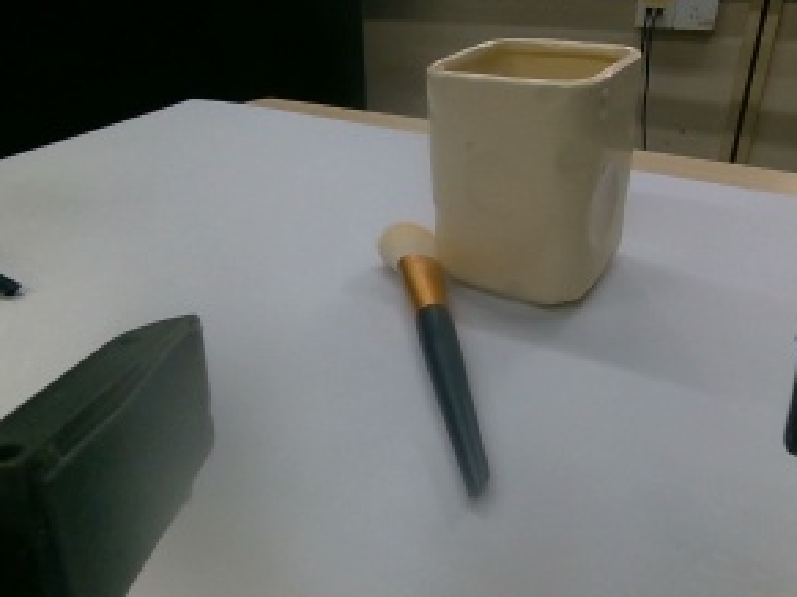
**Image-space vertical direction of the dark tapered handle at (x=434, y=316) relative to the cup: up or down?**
Down

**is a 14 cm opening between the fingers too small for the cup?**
No

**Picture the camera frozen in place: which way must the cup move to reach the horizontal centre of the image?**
Left

